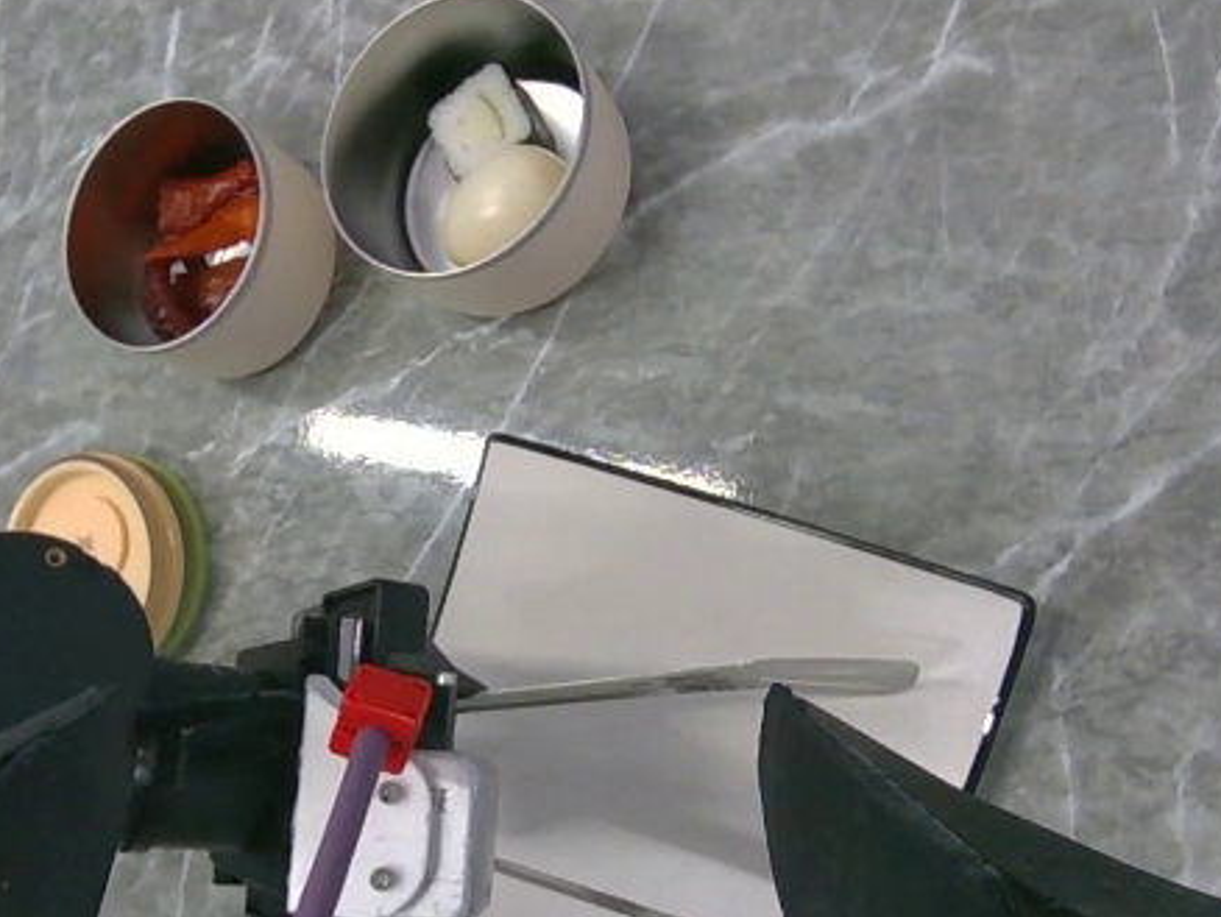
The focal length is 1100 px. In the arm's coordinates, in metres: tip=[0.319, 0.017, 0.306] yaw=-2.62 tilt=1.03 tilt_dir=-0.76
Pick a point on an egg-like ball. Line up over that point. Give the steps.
Egg-like ball: at (505, 196)
Where the gripper would land: (812, 692)
Offset right in the picture ≈ -0.103 m
Offset up in the picture ≈ 0.195 m
Picture right, in the arm's axes = (cos(yaw), sin(yaw)) = (cos(-2.62), sin(-2.62)) = (-0.867, -0.498)
Picture up, in the arm's axes = (-sin(yaw), cos(yaw)) = (0.498, -0.867)
Move = offset right × picture right + offset up × picture up = -0.103 × (-0.867, -0.498) + 0.195 × (0.498, -0.867) = (0.186, -0.118) m
Goal = tip + move = (0.319, 0.017) + (0.186, -0.118) = (0.505, -0.101) m
Distance to move = √(0.186² + (-0.118)²) = 0.220 m
Already lined up (within 0.02 m)? 0.220 ≥ 0.02, so no
